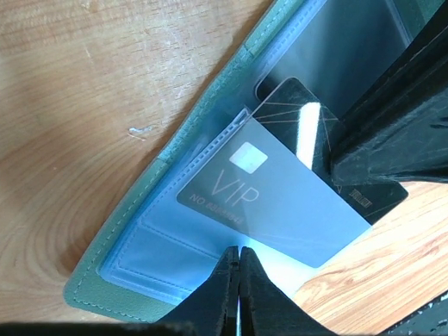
Operator: Tell me whether the flat grey plastic card seen at column 276, row 207 or the glossy black card seen at column 290, row 96 is closer to the end effector's fingertips.
Robot: the flat grey plastic card
Operator: The stitched grey-green folding card holder seen at column 119, row 301 on the left side of the tool? Write 1 for yes and 0 for no.
Robot: 1
